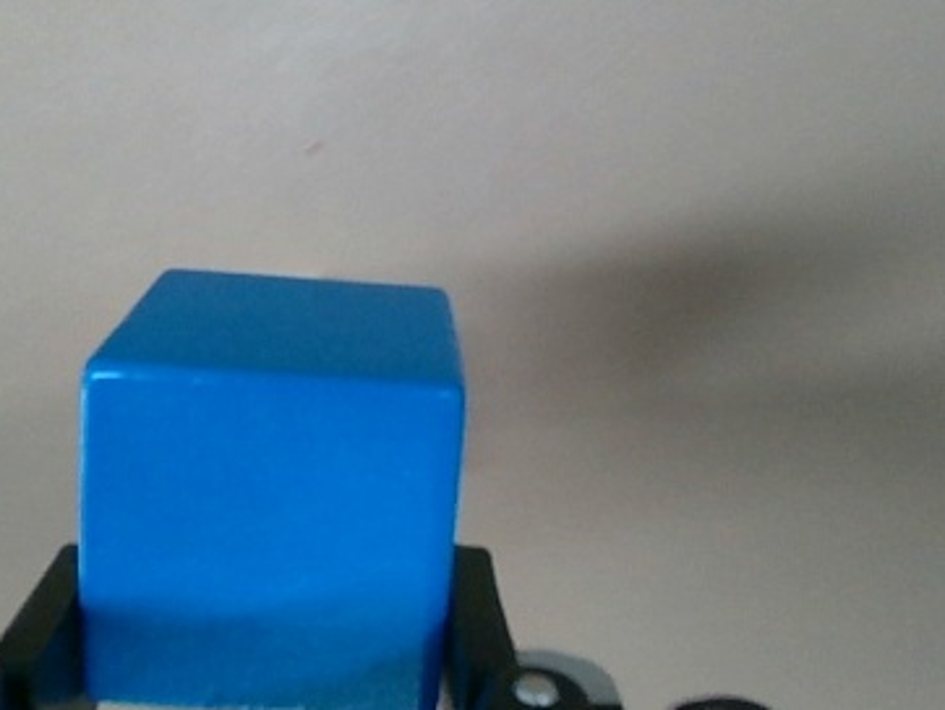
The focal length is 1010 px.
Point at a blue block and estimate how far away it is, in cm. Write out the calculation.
Pixel: (272, 416)
Endpoints: (81, 481), (456, 509)
Apparent size = sqrt((456 - 81)^2 + (509 - 481)^2) = 376 px
Physical size ≈ 5.1 cm
Depth = focal length * physical size / apparent size = 1010 * 5.1 / 376 = 13.7 cm
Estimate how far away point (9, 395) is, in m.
0.405
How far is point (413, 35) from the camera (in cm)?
34.5
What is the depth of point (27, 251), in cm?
39.3
